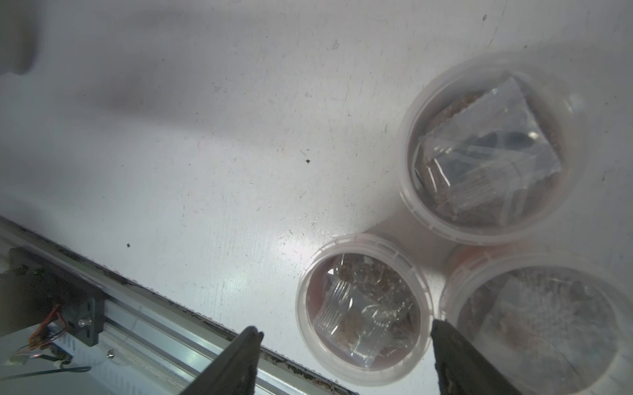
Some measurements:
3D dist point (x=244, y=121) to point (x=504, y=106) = 7 inches
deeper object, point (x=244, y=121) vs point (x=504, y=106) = Point (x=244, y=121)
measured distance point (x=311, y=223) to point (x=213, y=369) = 5 inches
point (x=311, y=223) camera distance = 7 inches
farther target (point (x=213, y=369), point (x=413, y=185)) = Point (x=413, y=185)
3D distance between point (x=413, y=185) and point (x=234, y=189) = 6 inches
